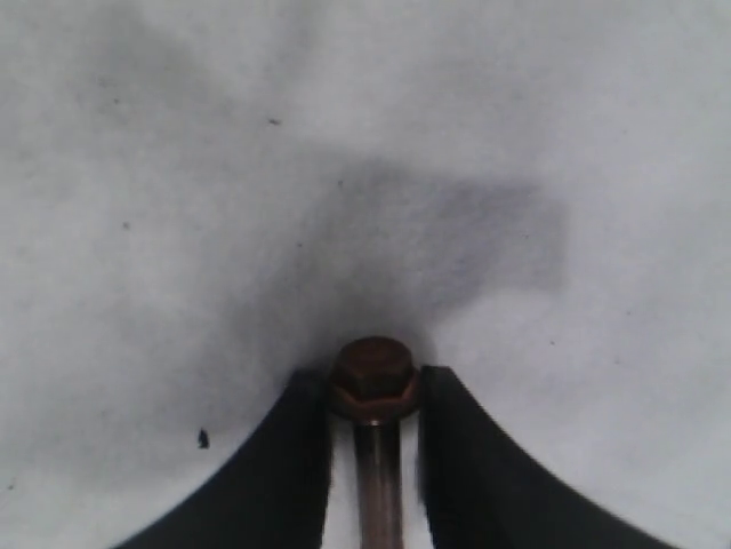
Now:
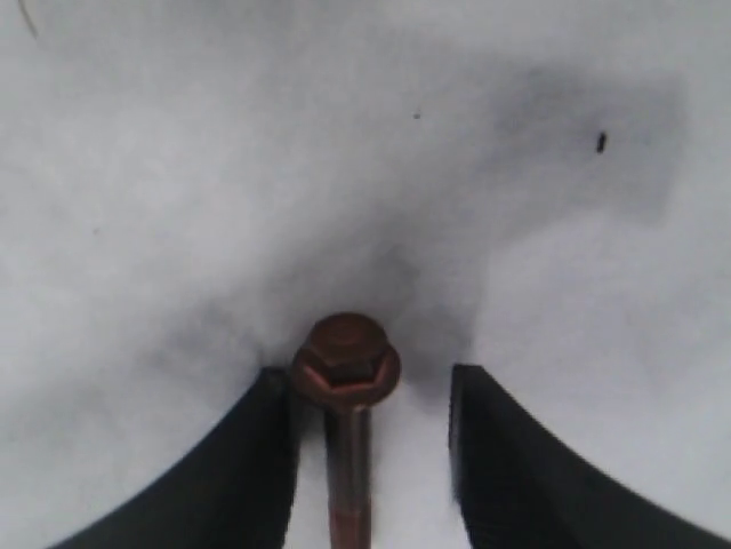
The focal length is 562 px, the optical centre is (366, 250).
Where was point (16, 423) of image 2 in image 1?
out of view
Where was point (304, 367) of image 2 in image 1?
moved
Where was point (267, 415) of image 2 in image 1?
on the gripper
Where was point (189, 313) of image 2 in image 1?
out of view
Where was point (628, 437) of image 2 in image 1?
out of view
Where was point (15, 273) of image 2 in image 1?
out of view
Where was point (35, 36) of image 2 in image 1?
out of view
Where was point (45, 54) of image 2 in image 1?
out of view
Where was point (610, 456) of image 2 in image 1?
out of view
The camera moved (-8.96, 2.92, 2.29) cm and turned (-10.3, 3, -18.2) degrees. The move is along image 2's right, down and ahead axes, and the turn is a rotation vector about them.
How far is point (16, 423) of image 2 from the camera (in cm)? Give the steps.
Match in image 1: out of view, so can't triangulate
Depth by eye ≈ 10.6 cm
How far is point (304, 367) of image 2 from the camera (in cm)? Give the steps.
Match in image 1: it moved, so can't triangulate
Depth by eye ≈ 10.0 cm
